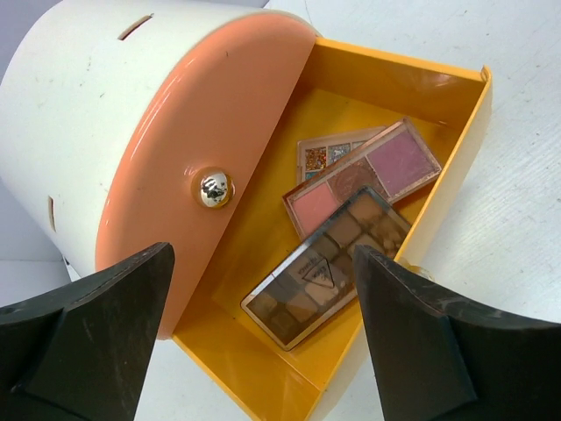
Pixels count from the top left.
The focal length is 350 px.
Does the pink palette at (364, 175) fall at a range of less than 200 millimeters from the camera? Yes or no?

no

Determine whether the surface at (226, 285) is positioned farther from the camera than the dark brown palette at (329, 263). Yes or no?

yes

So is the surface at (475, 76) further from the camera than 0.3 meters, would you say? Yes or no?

no

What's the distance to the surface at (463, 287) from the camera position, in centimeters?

30.0 centimeters

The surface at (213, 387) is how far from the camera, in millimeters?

407 millimeters

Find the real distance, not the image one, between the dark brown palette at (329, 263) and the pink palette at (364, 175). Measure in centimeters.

6.5 centimeters

